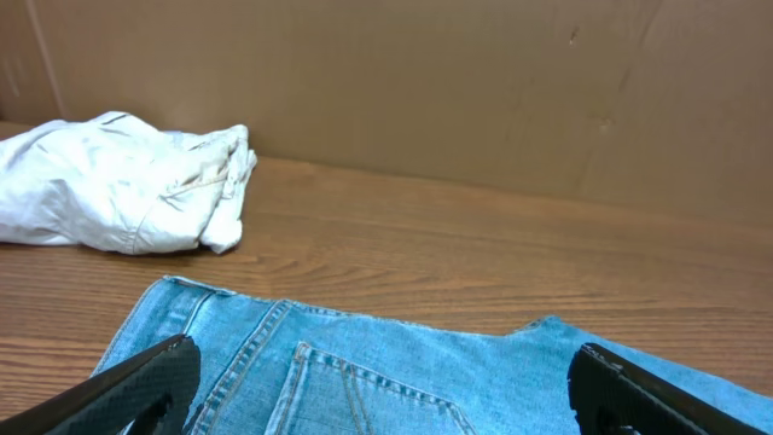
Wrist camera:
the jeans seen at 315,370 depth along approach from the jaw tips - 0.127m
hand lateral shift for the cream-white garment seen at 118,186 - Left: 0.251m
Hand cam up/down from the gripper's centerline for the jeans - Down
fingers to the cream-white garment forward along the approach axis - 0.266m
the jeans sideways correction - Left: 0.051m
fingertips to the pocket seen at 339,399 - 0.182m
